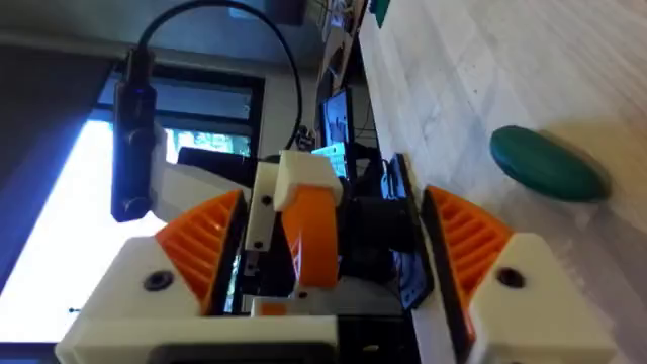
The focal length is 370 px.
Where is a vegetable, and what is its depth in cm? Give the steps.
Pixel: (549, 161)
Endpoints: (491, 138), (606, 196)
Size in pixels = sqrt((606 - 491)^2 + (196 - 138)^2) = 129 px
Actual size ≈ 8.1 cm
Distance from the camera = focal length * actual size / size in pixels = 370 * 8.1 / 129 = 23.2 cm
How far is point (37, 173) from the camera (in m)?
2.499
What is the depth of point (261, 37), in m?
3.092
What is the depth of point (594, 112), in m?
0.217
